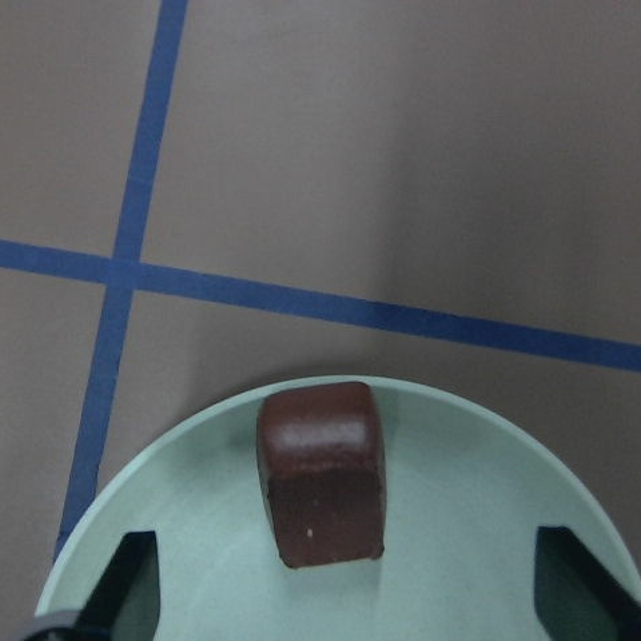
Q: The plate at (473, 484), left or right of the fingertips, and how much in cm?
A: right 4.9 cm
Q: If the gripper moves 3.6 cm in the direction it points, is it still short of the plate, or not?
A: yes
